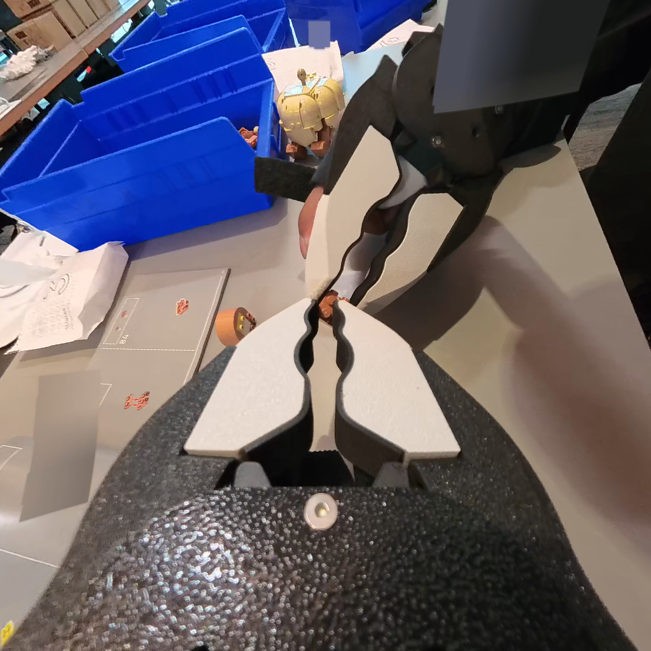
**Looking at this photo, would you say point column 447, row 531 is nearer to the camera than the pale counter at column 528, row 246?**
Yes

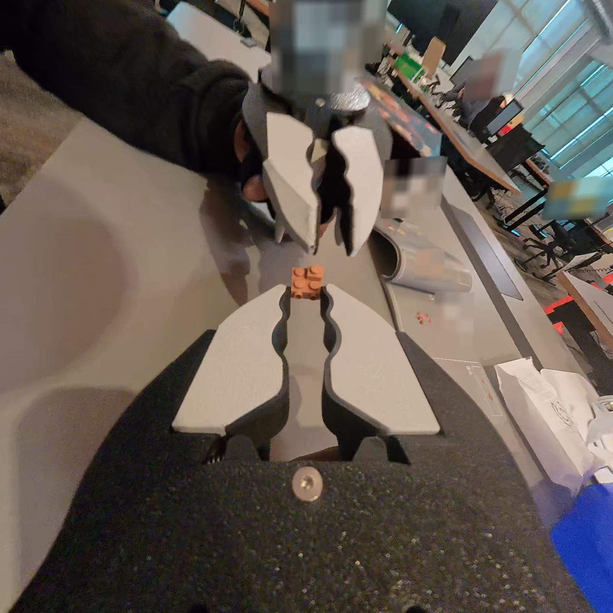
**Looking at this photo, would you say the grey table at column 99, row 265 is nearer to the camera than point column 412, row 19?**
Yes

